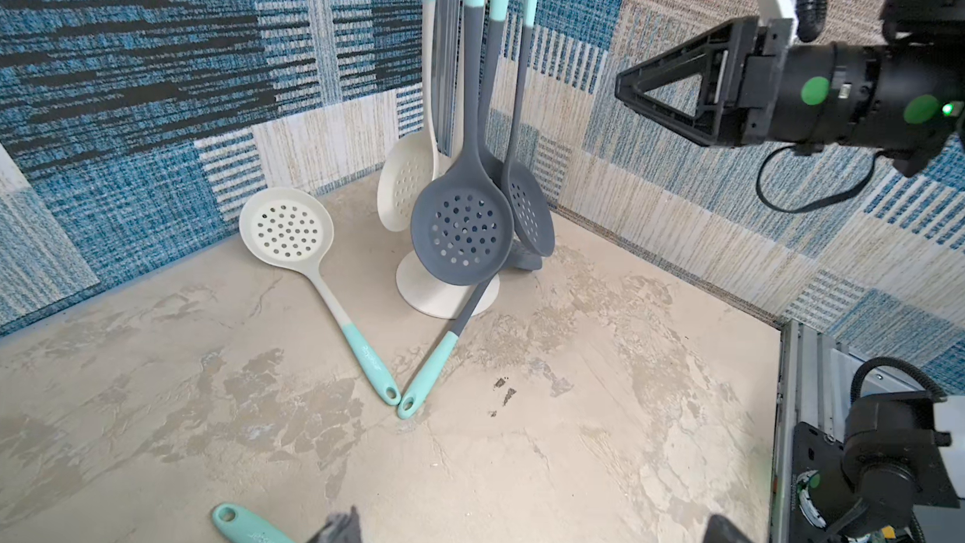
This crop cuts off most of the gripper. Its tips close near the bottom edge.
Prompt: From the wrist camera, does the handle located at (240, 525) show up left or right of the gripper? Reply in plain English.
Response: Left!

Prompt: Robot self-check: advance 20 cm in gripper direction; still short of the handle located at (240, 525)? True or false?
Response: false

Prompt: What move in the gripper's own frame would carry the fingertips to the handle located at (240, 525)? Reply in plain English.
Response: The gripper should go 22.2 cm left, 18.7 cm down and 13.6 cm forward.

